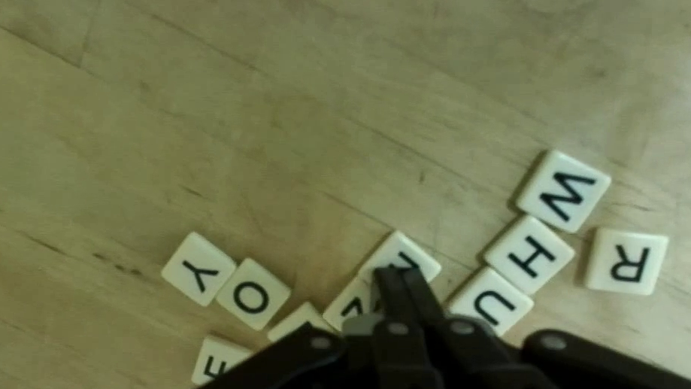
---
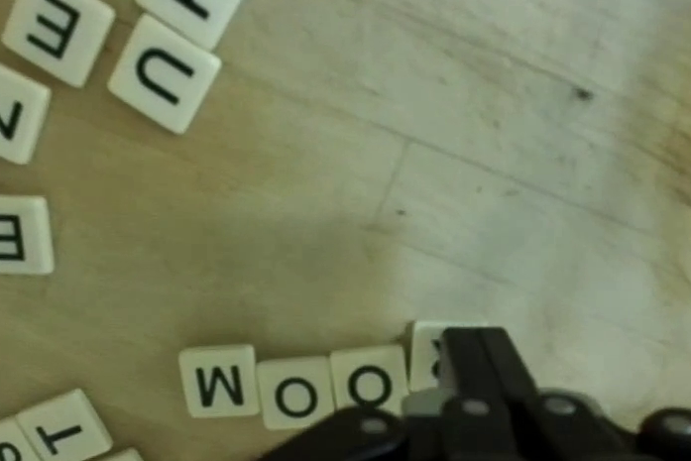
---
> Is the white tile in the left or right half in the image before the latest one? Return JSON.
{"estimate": "right"}
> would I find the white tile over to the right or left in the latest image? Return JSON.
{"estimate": "left"}
